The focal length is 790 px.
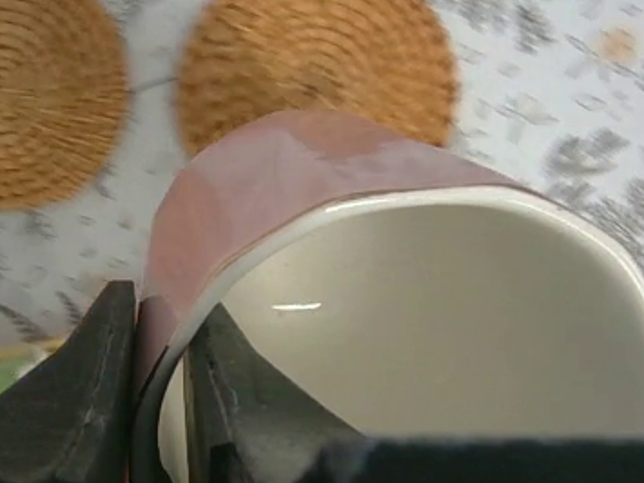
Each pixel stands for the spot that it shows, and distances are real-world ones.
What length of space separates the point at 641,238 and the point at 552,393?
19.6 centimetres

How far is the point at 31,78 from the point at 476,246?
7.65 inches

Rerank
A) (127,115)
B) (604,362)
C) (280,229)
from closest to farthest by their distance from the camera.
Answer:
(280,229) → (604,362) → (127,115)

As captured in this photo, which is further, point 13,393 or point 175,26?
point 175,26

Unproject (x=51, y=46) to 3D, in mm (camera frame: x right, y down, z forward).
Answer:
(-102, -74, 281)

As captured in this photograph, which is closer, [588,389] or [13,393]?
[13,393]

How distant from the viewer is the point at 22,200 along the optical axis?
0.286 meters

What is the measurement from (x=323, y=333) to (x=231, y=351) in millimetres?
75

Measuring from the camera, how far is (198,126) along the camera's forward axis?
0.970 ft

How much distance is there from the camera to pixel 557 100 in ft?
1.068

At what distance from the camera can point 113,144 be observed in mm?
291

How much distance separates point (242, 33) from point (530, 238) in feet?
0.576

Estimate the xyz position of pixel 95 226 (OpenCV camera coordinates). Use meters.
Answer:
(-0.088, -0.006, 0.296)

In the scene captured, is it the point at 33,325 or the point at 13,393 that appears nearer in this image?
the point at 13,393

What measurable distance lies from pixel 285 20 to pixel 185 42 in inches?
1.52

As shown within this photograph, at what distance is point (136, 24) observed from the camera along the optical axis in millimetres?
292

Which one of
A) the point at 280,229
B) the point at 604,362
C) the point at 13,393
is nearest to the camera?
the point at 13,393

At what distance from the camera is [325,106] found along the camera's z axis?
30.2 cm

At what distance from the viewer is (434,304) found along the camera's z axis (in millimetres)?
166

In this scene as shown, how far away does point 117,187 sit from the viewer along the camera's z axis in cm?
29.6

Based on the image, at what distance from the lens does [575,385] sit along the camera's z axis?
0.159m

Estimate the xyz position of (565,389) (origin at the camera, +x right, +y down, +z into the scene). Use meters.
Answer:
(0.044, 0.027, 0.160)
